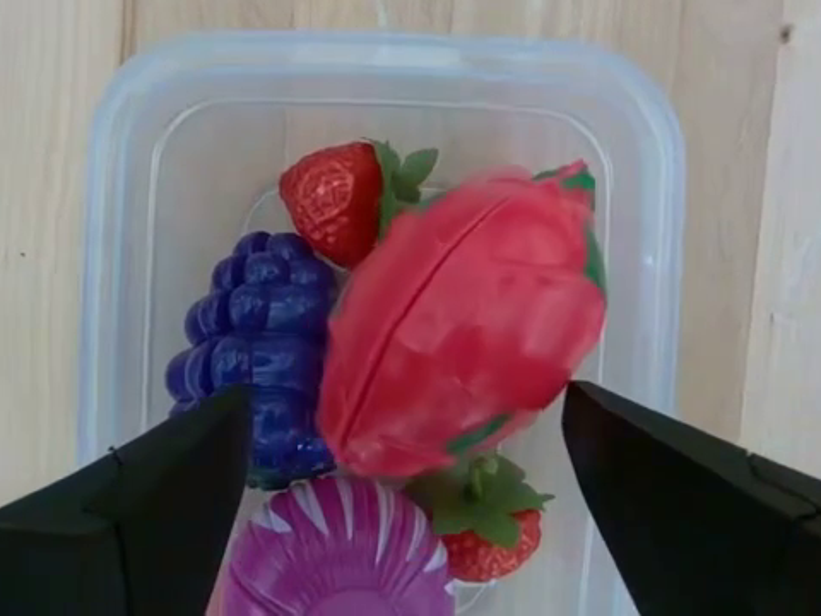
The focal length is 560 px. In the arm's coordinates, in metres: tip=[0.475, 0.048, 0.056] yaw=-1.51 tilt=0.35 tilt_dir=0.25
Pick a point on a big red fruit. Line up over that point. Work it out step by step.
Big red fruit: at (462, 325)
Where the gripper would land: (406, 404)
Gap right in the picture ~ 0.009 m
Gap up in the picture ~ 0.015 m
Picture right, in the arm's axes = (cos(yaw), sin(yaw)) = (cos(-1.51), sin(-1.51)) = (0.061, -0.998)
Picture up, in the arm's axes = (-sin(yaw), cos(yaw)) = (0.998, 0.061)
Move = gap right * picture right + gap up * picture up = 0.009 * (0.061, -0.998) + 0.015 * (0.998, 0.061) = (0.016, -0.008) m
Goal = tip + move = (0.475, 0.048) + (0.016, -0.008) = (0.491, 0.040) m
Length of the move = sqrt(0.016**2 + (-0.008)**2) = 0.018 m
Lined up already (within 0.02 m)? 0.018 < 0.02, so yes
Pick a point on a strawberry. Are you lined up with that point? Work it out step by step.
Strawberry: at (337, 197)
Where the gripper would land: (406, 404)
Gap right in the picture ~ -0.016 m
Gap up in the picture ~ 0.045 m
Picture right, in the arm's axes = (cos(yaw), sin(yaw)) = (cos(-1.51), sin(-1.51)) = (0.061, -0.998)
Picture up, in the arm's axes = (-sin(yaw), cos(yaw)) = (0.998, 0.061)
Move = gap right * picture right + gap up * picture up = -0.016 * (0.061, -0.998) + 0.045 * (0.998, 0.061) = (0.044, 0.019) m
Goal = tip + move = (0.475, 0.048) + (0.044, 0.019) = (0.519, 0.067) m
Length of the move = sqrt(0.044**2 + 0.019**2) = 0.048 m
Lined up (within 0.02 m)? 0.048 >= 0.02, so no
